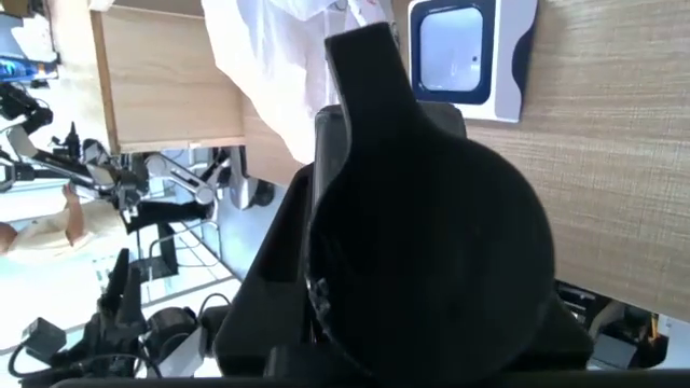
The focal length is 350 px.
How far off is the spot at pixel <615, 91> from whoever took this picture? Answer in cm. 26.6 cm
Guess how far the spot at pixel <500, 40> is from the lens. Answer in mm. 276 mm
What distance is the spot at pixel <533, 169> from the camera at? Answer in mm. 321 mm
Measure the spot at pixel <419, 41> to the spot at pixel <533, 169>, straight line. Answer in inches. 6.2 in
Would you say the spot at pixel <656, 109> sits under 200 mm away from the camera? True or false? false
